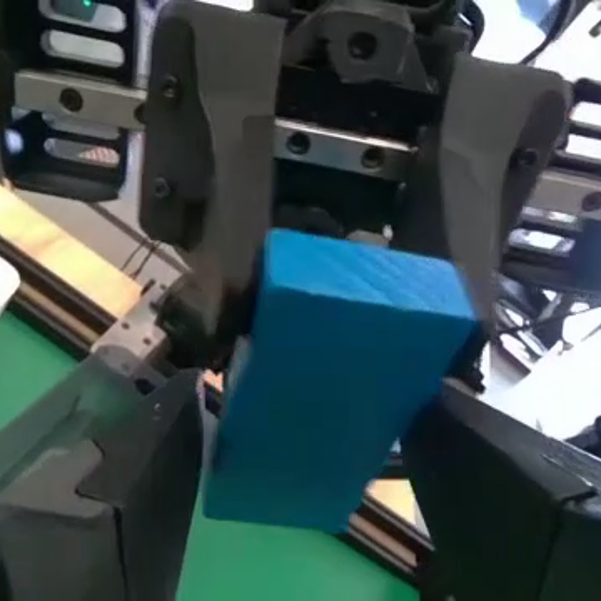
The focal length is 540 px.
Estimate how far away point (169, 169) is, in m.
0.133
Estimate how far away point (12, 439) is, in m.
0.378
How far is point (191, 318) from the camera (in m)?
0.511
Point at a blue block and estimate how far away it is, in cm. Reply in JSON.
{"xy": [363, 319], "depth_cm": 7.8}
